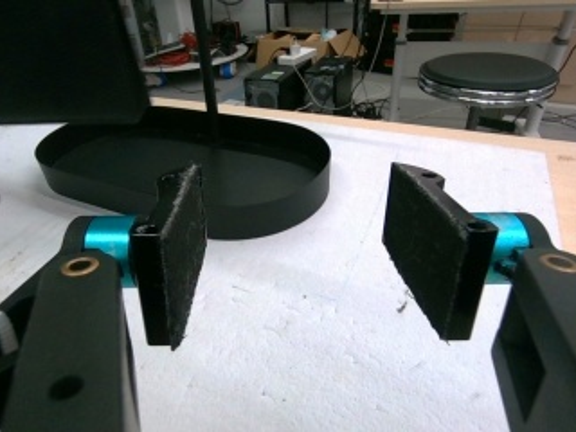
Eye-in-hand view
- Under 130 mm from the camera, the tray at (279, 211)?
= no
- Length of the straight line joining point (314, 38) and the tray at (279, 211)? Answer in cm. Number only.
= 236.9
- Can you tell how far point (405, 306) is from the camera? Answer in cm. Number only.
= 22.8
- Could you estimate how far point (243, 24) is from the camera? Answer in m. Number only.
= 3.134
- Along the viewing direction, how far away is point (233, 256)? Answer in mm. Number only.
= 268
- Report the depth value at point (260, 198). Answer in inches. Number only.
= 12.9
